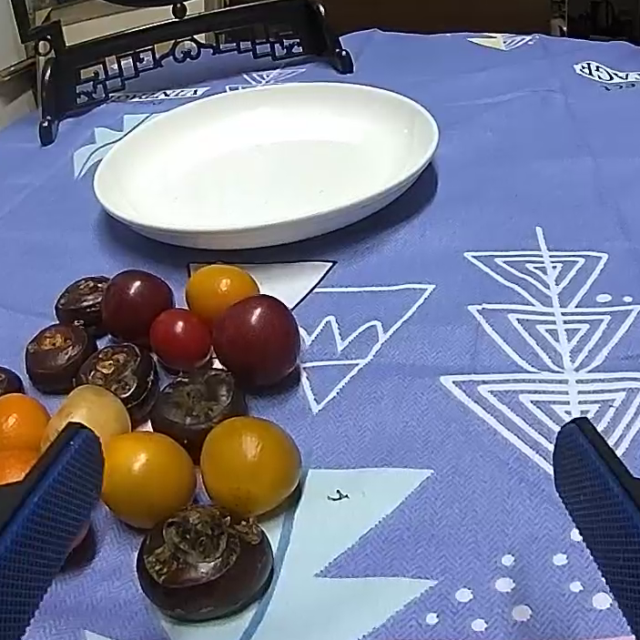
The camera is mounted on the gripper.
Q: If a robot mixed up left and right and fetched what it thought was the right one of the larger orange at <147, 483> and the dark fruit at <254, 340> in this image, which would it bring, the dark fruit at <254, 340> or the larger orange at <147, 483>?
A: The larger orange
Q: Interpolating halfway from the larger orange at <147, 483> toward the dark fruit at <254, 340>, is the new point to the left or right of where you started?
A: Right
